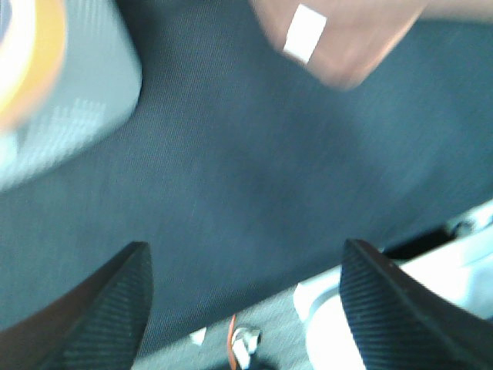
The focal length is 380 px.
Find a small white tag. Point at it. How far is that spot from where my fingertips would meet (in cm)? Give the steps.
Where the fingertips would meet: at (244, 268), depth ≈ 12.1 cm
Small white tag: at (306, 26), depth ≈ 34.4 cm
Forward = object depth − fingertip depth = 34.4 − 12.1 = 22.3 cm
Right of the fingertips ≈ 5.6 cm
Down from the fingertips ≈ -15.9 cm
Distance = √(forward² + right² + down²) = √(22.3² + 5.6² + (-15.9)²) = 28.0 cm
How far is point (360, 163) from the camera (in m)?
0.346
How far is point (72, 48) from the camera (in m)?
0.208
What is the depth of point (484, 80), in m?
0.340
